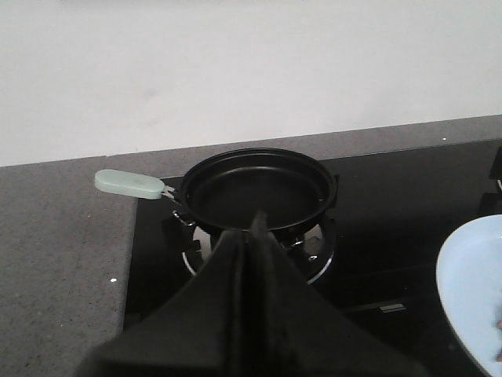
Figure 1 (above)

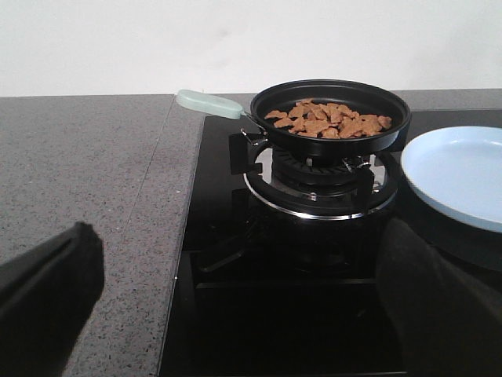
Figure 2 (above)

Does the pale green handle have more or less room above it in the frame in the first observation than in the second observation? more
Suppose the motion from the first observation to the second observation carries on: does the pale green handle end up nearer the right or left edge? right
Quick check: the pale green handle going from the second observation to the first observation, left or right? left
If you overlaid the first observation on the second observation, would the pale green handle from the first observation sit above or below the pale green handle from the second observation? below
